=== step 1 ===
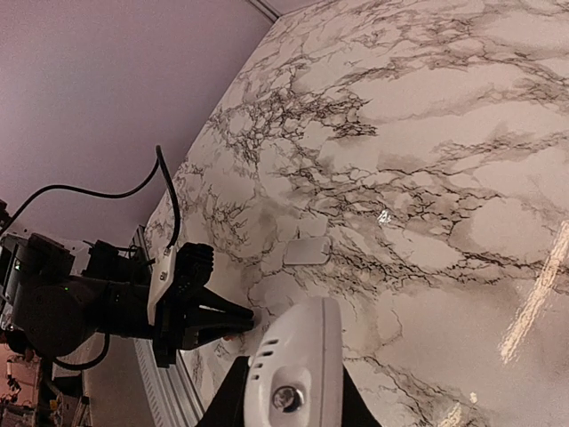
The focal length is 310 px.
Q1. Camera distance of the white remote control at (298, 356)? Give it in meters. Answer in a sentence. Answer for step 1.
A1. Measured from the camera, the white remote control at (298, 356) is 0.054 m away.

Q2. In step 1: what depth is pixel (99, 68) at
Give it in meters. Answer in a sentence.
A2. From where the picture was taken, pixel (99, 68) is about 0.624 m away.

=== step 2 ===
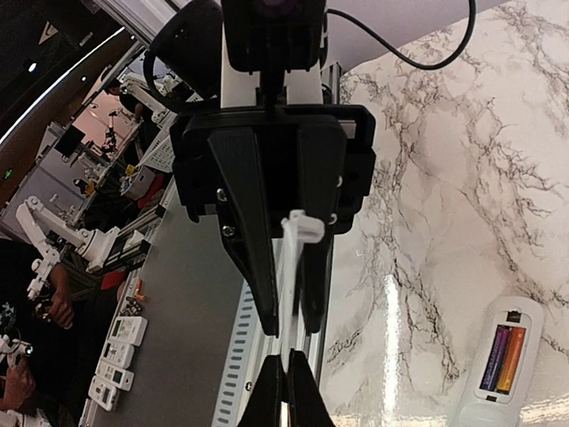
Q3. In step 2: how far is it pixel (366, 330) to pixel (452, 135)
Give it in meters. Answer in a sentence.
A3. Measured in 3D, the distance from pixel (366, 330) to pixel (452, 135) is 0.230 m.

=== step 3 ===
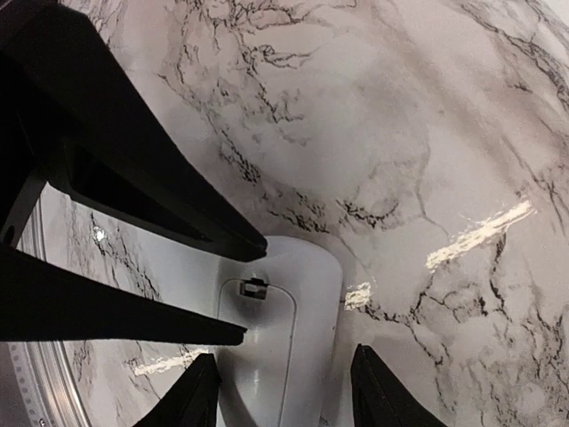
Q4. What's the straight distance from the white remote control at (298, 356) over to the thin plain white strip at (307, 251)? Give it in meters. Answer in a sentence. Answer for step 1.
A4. Measured point to point, the white remote control at (298, 356) and the thin plain white strip at (307, 251) are 0.260 m apart.

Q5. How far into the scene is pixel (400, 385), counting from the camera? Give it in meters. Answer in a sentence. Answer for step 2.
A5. The distance between the lens and pixel (400, 385) is 0.199 m.

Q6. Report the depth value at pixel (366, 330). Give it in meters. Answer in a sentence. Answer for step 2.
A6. From where the picture was taken, pixel (366, 330) is about 0.248 m away.

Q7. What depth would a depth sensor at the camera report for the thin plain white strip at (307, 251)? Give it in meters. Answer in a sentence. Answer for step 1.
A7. The camera is separated from the thin plain white strip at (307, 251) by 0.312 m.

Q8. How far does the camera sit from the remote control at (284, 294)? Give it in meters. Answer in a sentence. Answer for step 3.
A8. The estimated depth of the remote control at (284, 294) from the camera is 0.090 m.

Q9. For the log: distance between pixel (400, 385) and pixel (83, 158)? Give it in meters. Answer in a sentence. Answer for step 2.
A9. The Euclidean distance from pixel (400, 385) to pixel (83, 158) measures 3.265 m.

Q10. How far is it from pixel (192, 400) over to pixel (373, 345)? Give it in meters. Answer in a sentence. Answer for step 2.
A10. Taking depth into account, pixel (192, 400) and pixel (373, 345) are 0.242 m apart.

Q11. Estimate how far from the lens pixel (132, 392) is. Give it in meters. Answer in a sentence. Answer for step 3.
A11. The distance between the lens and pixel (132, 392) is 0.134 m.

